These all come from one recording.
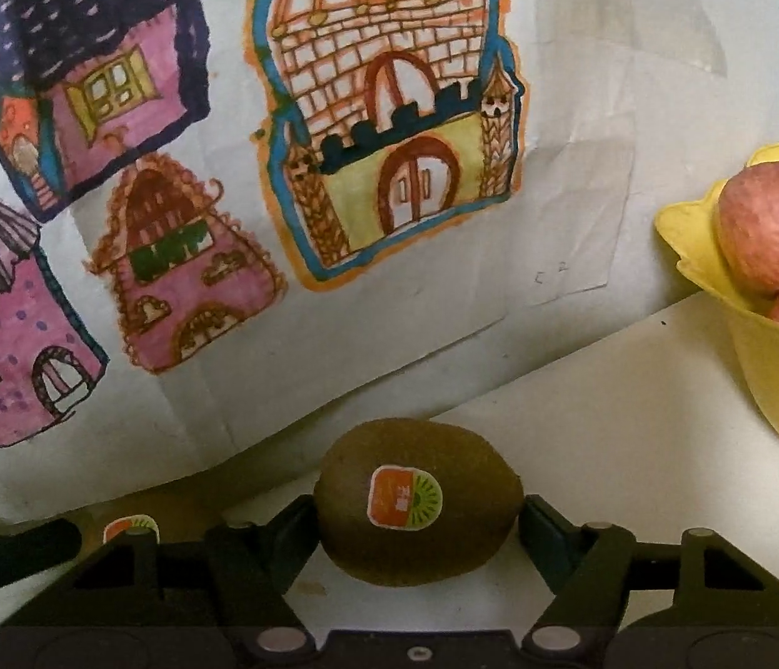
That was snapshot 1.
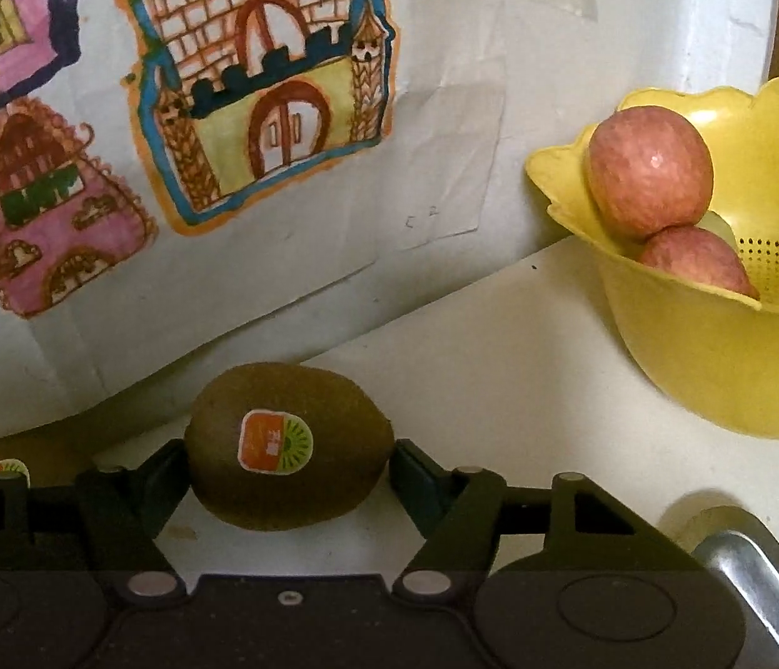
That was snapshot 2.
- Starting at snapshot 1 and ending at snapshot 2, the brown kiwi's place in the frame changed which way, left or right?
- Left
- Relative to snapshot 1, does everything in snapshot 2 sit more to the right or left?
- Left
